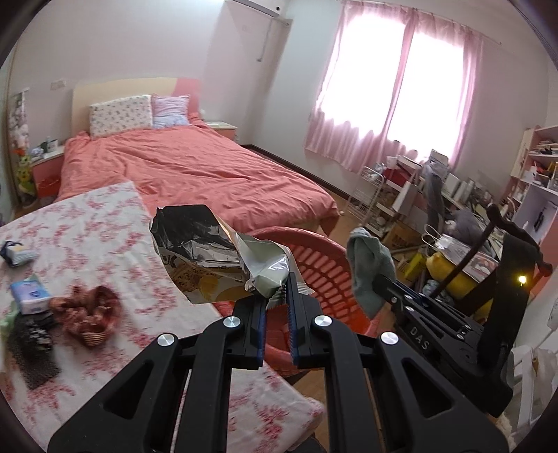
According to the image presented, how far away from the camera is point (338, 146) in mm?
2338

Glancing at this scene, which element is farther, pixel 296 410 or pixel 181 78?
pixel 181 78

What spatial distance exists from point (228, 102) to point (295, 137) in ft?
3.408

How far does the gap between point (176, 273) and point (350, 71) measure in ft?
8.907

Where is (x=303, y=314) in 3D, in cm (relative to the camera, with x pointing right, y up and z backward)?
(1.0, -3.5, -8.1)

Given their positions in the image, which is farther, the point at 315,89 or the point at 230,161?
the point at 315,89

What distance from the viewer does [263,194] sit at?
1040mm

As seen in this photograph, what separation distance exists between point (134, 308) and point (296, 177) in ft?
4.088

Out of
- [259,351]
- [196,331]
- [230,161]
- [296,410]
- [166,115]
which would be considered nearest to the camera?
[259,351]

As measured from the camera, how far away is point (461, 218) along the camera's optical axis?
3.309ft

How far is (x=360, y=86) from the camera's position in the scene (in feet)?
6.247

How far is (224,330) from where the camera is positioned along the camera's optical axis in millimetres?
69

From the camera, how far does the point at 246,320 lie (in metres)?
0.079

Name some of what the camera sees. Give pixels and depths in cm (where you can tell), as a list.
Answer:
- floral tablecloth (97, 223): 28.9 cm
- tissue pack (29, 292)
- reddish scrunchie (89, 312)
- empty foil snack bag (209, 254): 10.7 cm

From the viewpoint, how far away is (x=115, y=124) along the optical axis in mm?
1386

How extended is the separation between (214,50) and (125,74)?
1115 millimetres

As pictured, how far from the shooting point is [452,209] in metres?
1.414

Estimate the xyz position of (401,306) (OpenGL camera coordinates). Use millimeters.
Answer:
(97, -62, -140)
